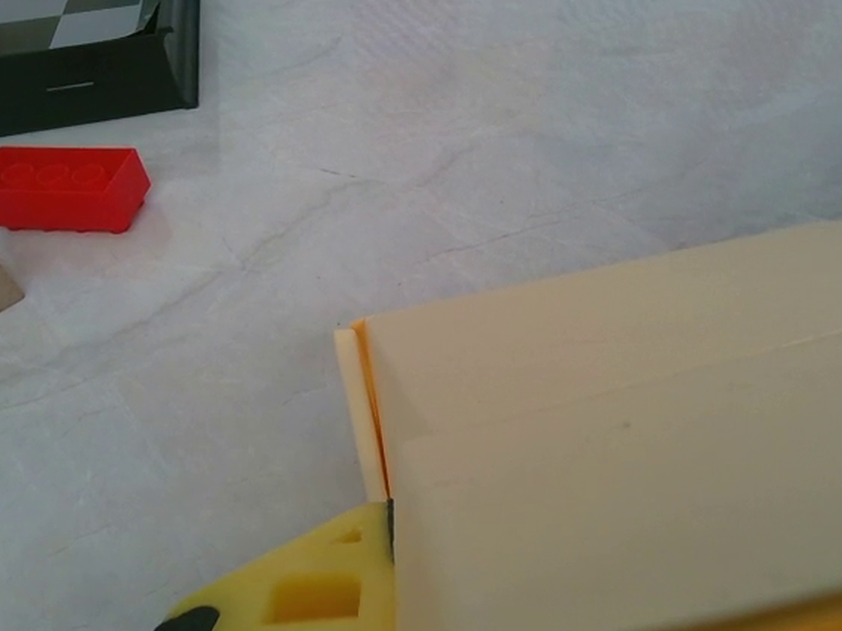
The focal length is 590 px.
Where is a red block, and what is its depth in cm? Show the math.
Pixel: (29, 187)
Edges: (55, 229), (56, 147)
Apparent size = sqrt((56 - 55)^2 + (229 - 147)^2) = 82 px
Physical size: about 3.6 cm
Depth = focal length * physical size / apparent size = 590 * 3.6 / 82 = 25.9 cm
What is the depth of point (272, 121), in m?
0.301
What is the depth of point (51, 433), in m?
0.187
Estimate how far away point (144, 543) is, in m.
0.162
